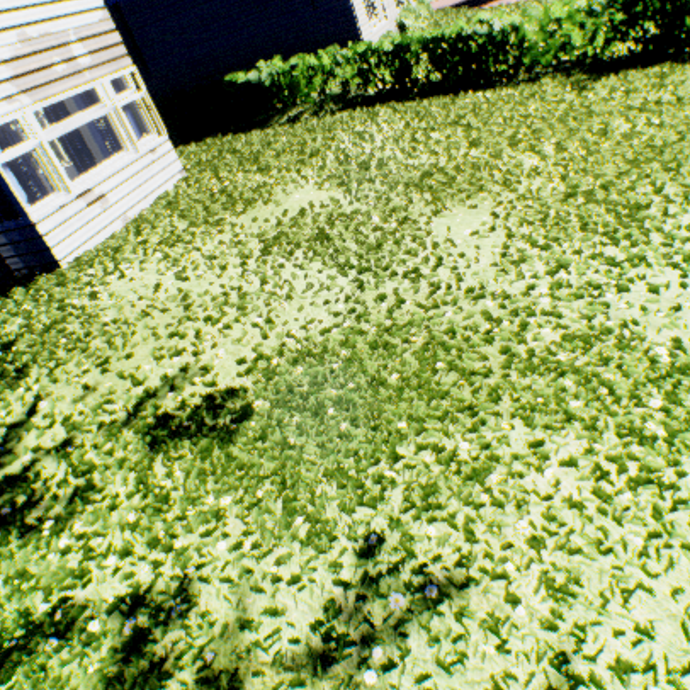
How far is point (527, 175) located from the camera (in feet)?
27.3

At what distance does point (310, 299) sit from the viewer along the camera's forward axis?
6756mm

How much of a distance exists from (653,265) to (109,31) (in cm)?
1063

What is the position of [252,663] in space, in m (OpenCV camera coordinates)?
(-0.56, 1.88, 3.58)

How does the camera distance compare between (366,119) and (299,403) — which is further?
(366,119)

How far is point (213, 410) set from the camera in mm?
5450

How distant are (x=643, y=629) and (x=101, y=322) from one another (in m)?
6.74

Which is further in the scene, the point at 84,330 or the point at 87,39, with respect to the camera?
the point at 87,39

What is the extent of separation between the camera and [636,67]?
1151 centimetres

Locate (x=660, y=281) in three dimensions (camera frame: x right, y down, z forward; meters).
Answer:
(3.34, -0.71, 5.69)

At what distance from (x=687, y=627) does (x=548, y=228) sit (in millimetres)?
4855

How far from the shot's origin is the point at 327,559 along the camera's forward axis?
3957 mm

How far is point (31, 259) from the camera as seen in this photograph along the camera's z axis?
30.3 feet

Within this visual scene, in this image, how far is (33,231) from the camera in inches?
346

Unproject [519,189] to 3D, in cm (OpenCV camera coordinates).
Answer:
(267, -242, 806)

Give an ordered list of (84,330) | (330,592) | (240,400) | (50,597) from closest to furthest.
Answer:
(330,592)
(50,597)
(240,400)
(84,330)

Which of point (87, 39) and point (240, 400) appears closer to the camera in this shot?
point (240, 400)

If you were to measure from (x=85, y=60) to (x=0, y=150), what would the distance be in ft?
8.88

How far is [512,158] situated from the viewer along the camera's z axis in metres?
9.00

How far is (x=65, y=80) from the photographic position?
9.21 m

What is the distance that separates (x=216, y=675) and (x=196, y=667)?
18cm

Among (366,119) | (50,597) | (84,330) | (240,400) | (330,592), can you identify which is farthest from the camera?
(366,119)

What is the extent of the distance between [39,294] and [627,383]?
26.7 feet
